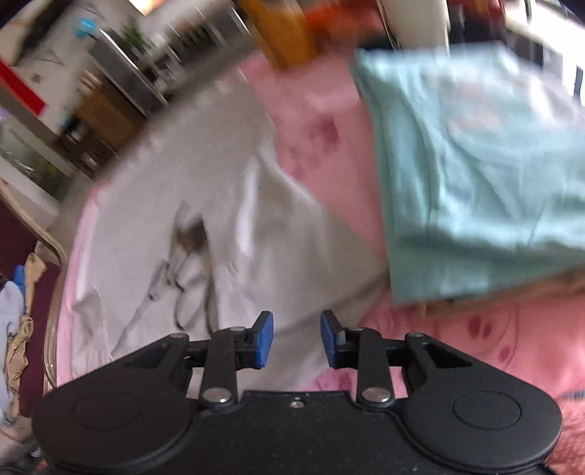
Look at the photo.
depth of point 323,199 relative to the folded green cloth located at 475,164, how much more
I need it in meters. Tell me briefly. It's 0.087 m deeper.
I need to know which is nearer the camera, point 205,317 or point 73,206. Tell me briefly. Point 205,317, by the look of it.
What is the depth value of point 352,310 (meters)? Tell me briefly. Roughly 0.171 m from the viewpoint.
